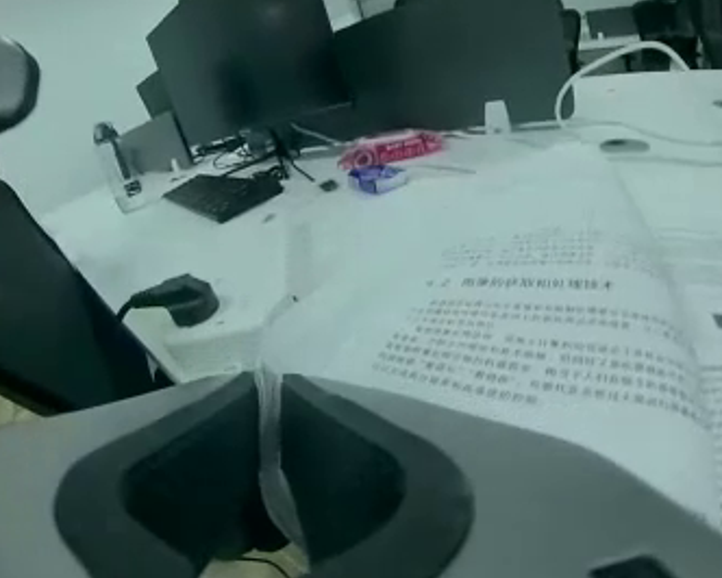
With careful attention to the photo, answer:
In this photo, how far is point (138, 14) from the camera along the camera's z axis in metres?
1.74

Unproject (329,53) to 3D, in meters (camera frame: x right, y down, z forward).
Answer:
(-0.033, -0.377, 0.444)

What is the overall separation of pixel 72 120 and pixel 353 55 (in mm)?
2488

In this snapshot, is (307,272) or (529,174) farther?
(529,174)

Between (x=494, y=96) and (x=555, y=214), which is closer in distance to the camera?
(x=555, y=214)

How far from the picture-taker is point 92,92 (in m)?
1.66

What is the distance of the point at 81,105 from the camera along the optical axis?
5.312ft

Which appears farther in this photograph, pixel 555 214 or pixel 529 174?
pixel 529 174

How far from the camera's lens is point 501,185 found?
13.57 inches

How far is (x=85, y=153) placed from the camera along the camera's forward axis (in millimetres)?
1755

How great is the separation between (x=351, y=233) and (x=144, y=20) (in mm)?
3224

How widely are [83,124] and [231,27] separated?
2290mm

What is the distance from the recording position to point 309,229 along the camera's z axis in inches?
14.55

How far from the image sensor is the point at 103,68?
1664 mm

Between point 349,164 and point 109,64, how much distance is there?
9.021ft

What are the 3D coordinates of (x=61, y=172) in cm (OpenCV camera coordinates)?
(-216.5, -76.5, 164.9)

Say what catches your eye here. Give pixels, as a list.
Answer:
- open book (618, 335)
- thin white sheet (270, 470)

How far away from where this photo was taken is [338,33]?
516 mm
